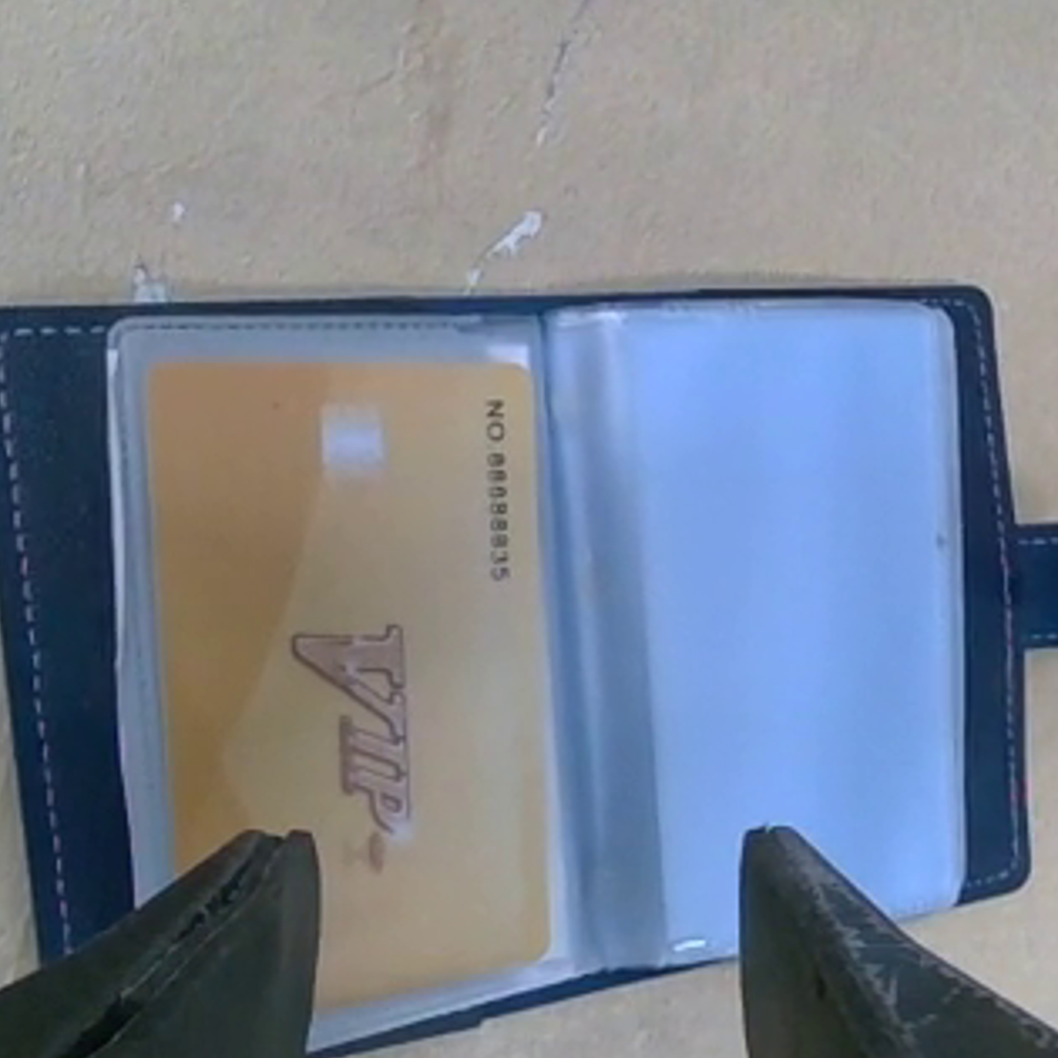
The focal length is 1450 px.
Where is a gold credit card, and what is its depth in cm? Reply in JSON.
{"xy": [334, 471], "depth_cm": 18.6}
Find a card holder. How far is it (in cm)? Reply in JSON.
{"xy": [522, 589], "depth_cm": 20.2}
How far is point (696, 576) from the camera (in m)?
0.211
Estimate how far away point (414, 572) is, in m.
0.193
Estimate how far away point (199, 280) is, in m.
0.191
